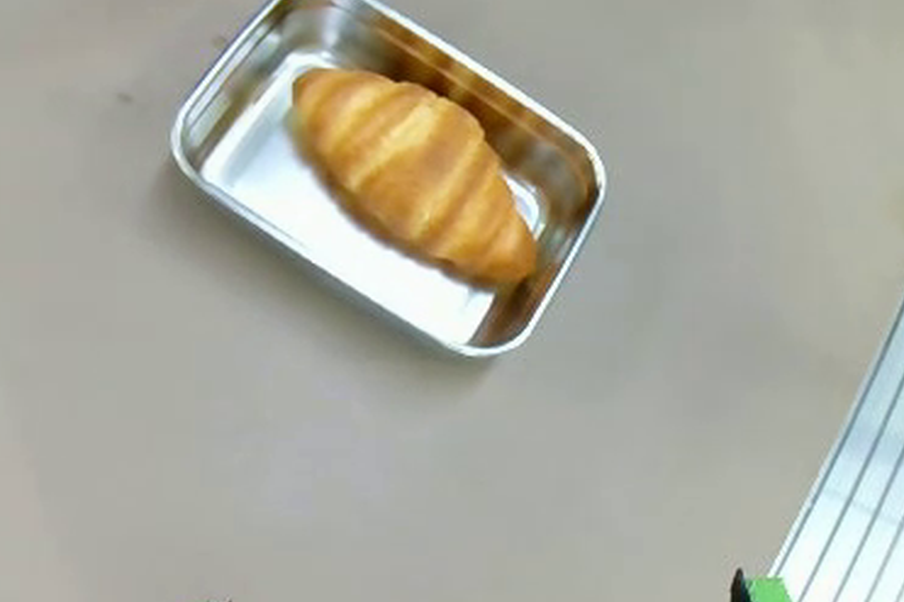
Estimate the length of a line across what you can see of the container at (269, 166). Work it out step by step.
Actual span ≈ 20.3 cm
Edges: (219, 56), (563, 274)
Span in pixels = √((563 − 219)² + (274 − 56)²) = 407 px
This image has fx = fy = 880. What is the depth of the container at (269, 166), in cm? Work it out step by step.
Distance = focal length × actual span ÷ span in pixels = 880 × 20.3 ÷ 407 = 43.9 cm
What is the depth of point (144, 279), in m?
0.401
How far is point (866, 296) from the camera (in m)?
0.529
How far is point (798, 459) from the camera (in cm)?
49.2
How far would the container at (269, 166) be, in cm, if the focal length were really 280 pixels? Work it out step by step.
Distance = focal length × actual span ÷ span in pixels = 280 × 20.3 ÷ 407 = 14.0 cm
